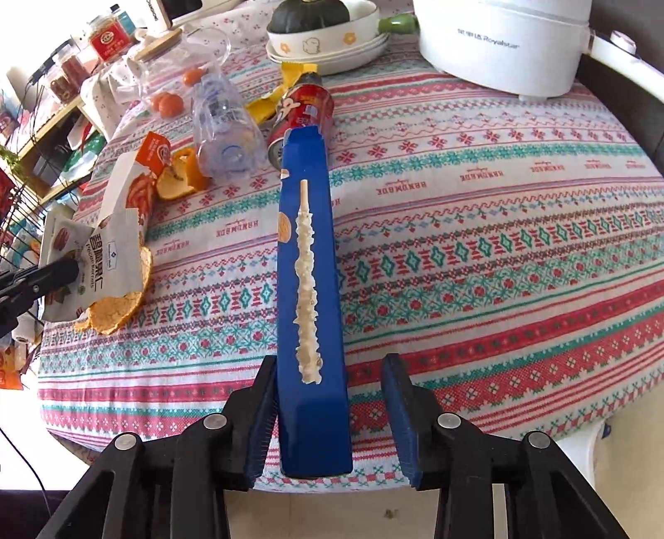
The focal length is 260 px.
viewer distance to the cloth at (552, 165)	21 centimetres.
the blue biscuit box at (308, 290) range from camera	11 centimetres.
Euclidean distance the point at (223, 356) to the point at (412, 245)	15 centimetres.
